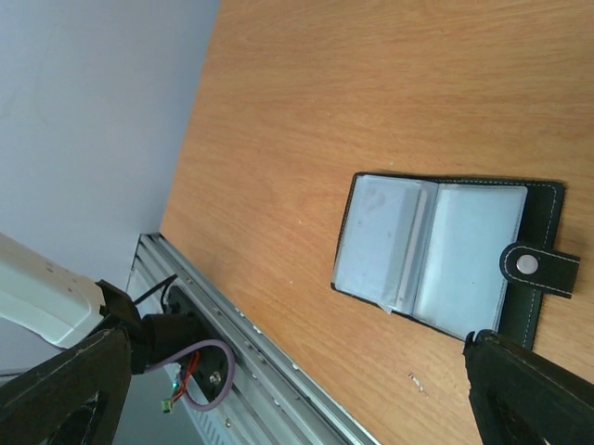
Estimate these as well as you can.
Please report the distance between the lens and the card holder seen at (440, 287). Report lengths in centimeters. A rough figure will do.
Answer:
24 centimeters from the camera.
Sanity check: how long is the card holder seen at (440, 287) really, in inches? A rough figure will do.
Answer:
It comes to about 6 inches.
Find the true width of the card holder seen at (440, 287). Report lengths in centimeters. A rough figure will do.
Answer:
Somewhere near 10 centimeters.
